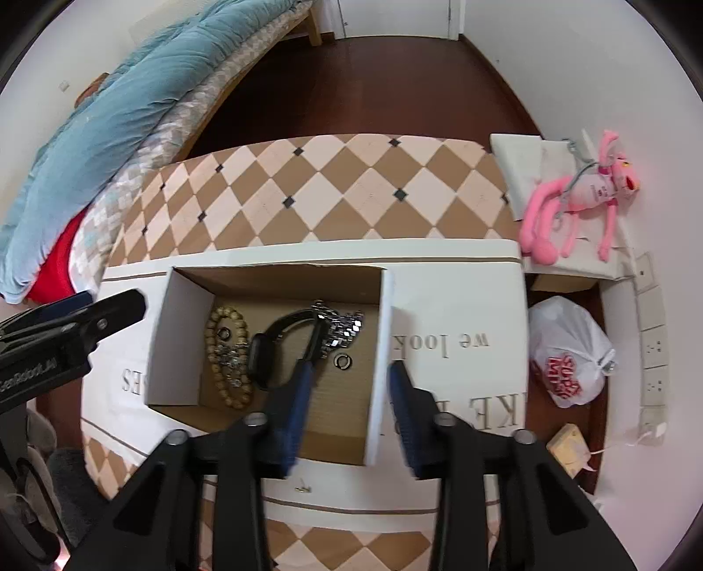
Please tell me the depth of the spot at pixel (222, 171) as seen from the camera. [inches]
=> 12.6 inches.
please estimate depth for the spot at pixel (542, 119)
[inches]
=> It's roughly 27.0 inches from the lens.
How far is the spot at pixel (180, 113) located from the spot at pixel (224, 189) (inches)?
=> It comes to 15.9 inches.
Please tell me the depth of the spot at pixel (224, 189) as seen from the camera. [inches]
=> I'd say 12.1 inches.
